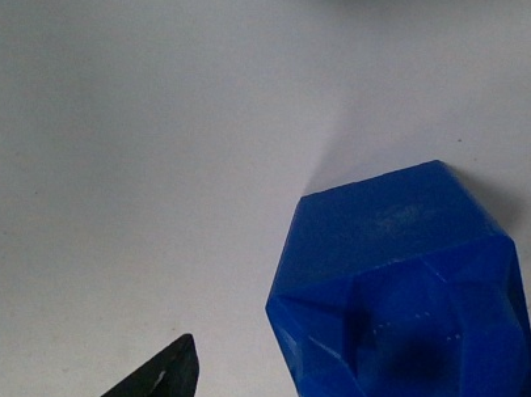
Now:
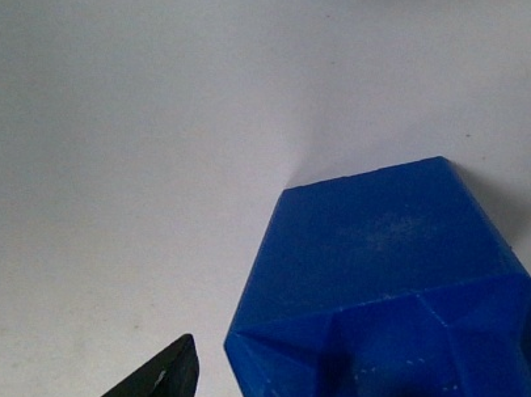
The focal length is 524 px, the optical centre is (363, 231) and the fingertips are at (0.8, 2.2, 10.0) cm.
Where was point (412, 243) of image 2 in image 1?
[415, 223]
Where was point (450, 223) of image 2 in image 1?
[445, 206]
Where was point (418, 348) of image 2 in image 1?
[424, 304]
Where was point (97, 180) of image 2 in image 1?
[139, 197]
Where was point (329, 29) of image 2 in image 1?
[336, 56]
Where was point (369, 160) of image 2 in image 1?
[375, 168]
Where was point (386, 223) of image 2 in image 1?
[392, 212]
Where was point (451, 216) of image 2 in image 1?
[446, 201]
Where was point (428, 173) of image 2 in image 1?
[426, 173]
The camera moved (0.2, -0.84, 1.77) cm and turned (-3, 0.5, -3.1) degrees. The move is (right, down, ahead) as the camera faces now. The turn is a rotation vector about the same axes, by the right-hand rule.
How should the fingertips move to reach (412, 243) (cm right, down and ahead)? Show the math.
Match in image 1: (415, 223)
Lens distortion: small
With the camera's turn undone = (415, 223) rotated by (3, -0.5, 3.1) degrees = (412, 198)
Parallax in y = 198 - 243 = -45 px
Pixels from centre = 198 - 231 = -33 px
Depth = (focal length * move down - pixels from centre * move ahead) / parallax = (524 * (-0.84) - (-33) * 1.77) / (-45) = (-440.16 - (-58.41)) / (-45) = -381.75 / (-45) = 8.5 cm
Right of the camera = (x - centre x) * depth / focal length = (412 - 363) * 8.5 / 524 = 0.8 cm
Down from the camera = (y - centre y) * depth / focal length = (243 - 231) * 8.5 / 524 = 0.2 cm
Offset = (right, down, depth) - fingertips = (0.8, 0.2, 8.5) - (0.8, 2.2, 10.0) = (0.0, -2.0, -1.5) cm
Between the fingers? no
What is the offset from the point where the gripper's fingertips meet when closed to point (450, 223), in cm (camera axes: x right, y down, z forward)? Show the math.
Match in image 1: (445, 206)
Lens distortion: small
With the camera's turn undone = (445, 206) rotated by (3, -0.5, 3.1) degrees = (443, 183)
Parallax in y = 183 - 223 = -40 px
Pixels from centre = 183 - 231 = -48 px
Depth = (focal length * move down - pixels from centre * move ahead) / parallax = (524 * (-0.84) - (-48) * 1.77) / (-40) = (-440.16 - (-84.96)) / (-40) = -355.2 / (-40) = 8.9 cm
Right of the camera = (x - centre x) * depth / focal length = (450 - 363) * 8.9 / 524 = 1.5 cm
Down from the camera = (y - centre y) * depth / focal length = (223 - 231) * 8.9 / 524 = -0.1 cm
Offset = (right, down, depth) - fingertips = (1.5, -0.1, 8.9) - (0.8, 2.2, 10.0) = (0.7, -2.3, -1.1) cm
Between the fingers? no
